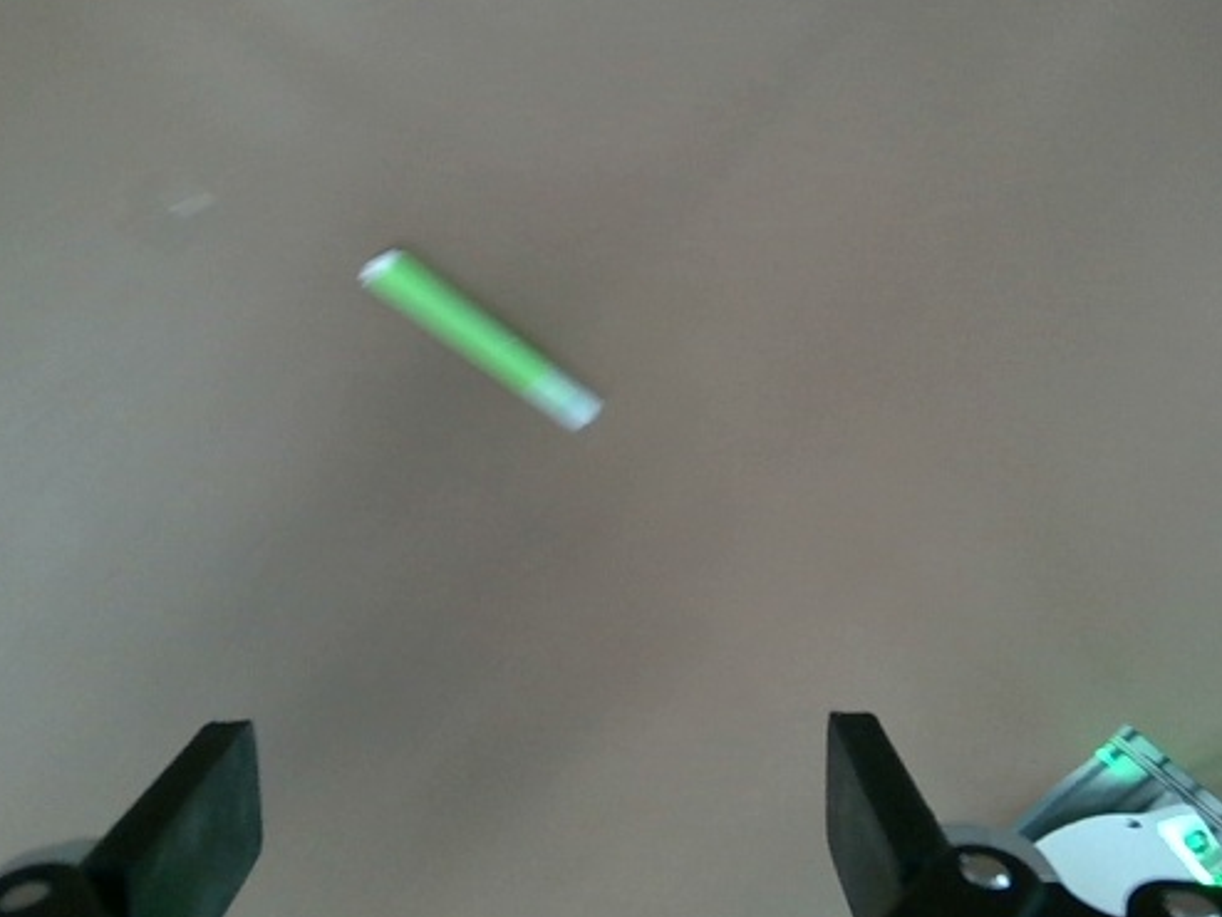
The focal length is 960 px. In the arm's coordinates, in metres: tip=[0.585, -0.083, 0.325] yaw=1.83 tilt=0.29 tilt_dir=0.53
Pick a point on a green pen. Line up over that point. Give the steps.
Green pen: at (479, 343)
Going straight down, the gripper lands at: (529, 257)
Gap right in the picture ≈ -0.027 m
Gap up in the picture ≈ -0.040 m
Picture right, in the arm's axes = (cos(yaw), sin(yaw)) = (cos(1.83), sin(1.83)) = (-0.256, 0.967)
Picture up, in the arm's axes = (-sin(yaw), cos(yaw)) = (-0.967, -0.256)
Move = gap right × picture right + gap up × picture up = -0.027 × (-0.256, 0.967) + (-0.040) × (-0.967, -0.256) = (0.046, -0.016) m
Target = tip + move = (0.585, -0.083) + (0.046, -0.016) = (0.631, -0.099) m
Length of the move = √(0.046² + (-0.016)²) = 0.049 m
Lined up to begin with (within 0.02 m)? 0.049 ≥ 0.02, so no
